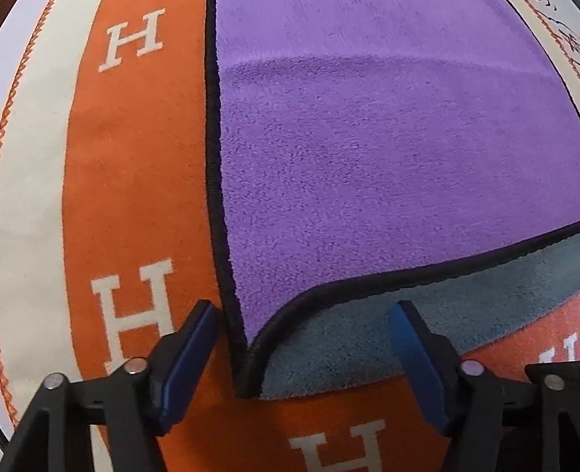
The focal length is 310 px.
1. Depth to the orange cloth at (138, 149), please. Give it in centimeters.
13.7
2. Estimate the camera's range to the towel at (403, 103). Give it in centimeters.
14.3
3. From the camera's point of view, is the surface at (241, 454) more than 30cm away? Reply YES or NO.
NO
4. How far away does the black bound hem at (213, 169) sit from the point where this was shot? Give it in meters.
0.133
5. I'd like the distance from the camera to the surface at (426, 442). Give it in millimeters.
117
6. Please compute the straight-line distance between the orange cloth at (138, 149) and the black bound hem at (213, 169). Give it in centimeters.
4.5
